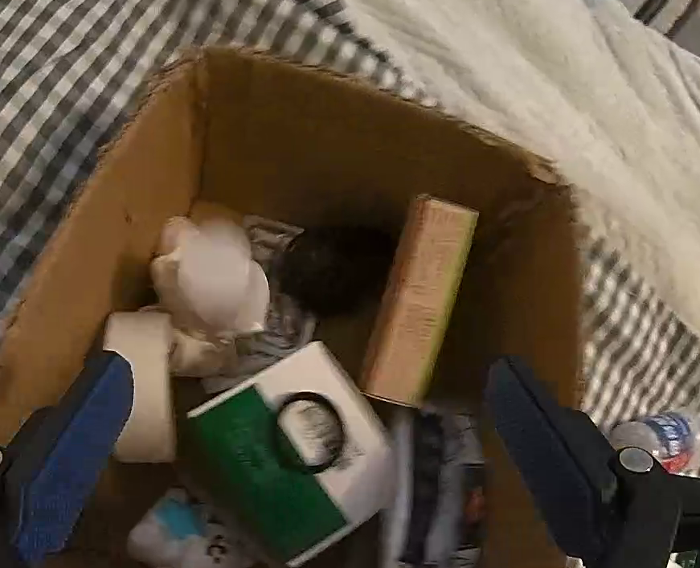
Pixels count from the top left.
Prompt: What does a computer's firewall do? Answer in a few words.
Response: Filters network traffic

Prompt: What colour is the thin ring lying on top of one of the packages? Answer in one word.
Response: Black

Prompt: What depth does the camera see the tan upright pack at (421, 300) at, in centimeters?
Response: 24.1 cm

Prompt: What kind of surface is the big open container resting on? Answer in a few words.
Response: A checked black-and-white cloth

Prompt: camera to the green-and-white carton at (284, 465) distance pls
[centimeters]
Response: 21.3 cm

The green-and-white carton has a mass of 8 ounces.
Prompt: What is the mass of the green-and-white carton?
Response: The green-and-white carton has a mass of 8 ounces.

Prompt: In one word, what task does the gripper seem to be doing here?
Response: Picking

